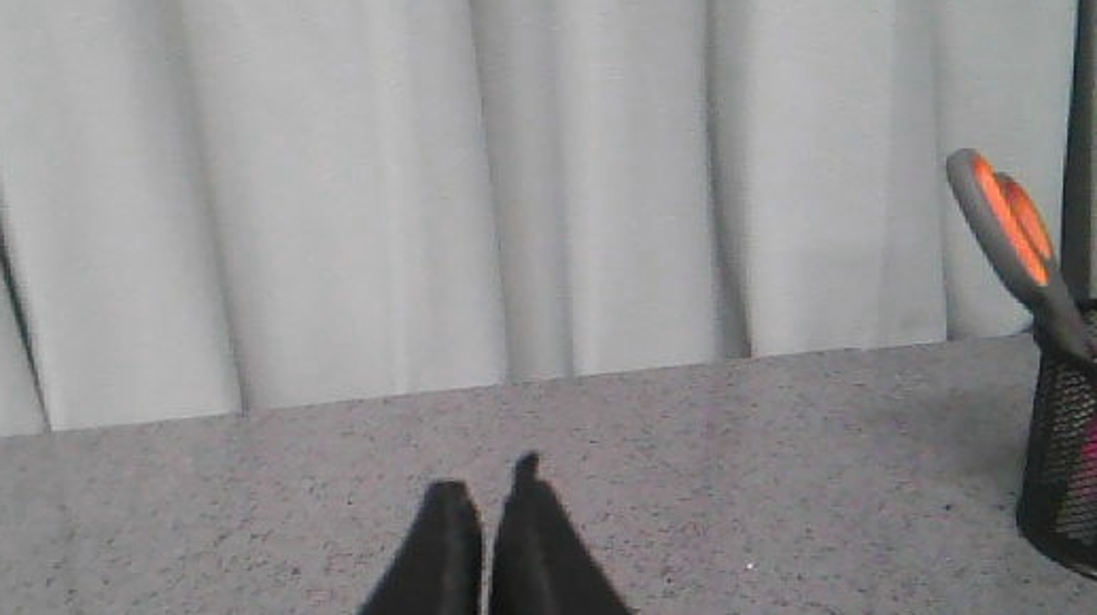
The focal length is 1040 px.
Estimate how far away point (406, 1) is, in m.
0.53
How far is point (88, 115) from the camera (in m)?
0.54
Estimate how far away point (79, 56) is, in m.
0.53
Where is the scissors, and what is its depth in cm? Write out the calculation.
Location: (1004, 217)
Edges: (965, 148), (1079, 354)
Apparent size = √((1079 - 965)² + (354 - 148)²) = 235 px
Real size ≈ 9.6 cm
Distance = focal length × real size / apparent size = 1040 × 9.6 / 235 = 42.5 cm
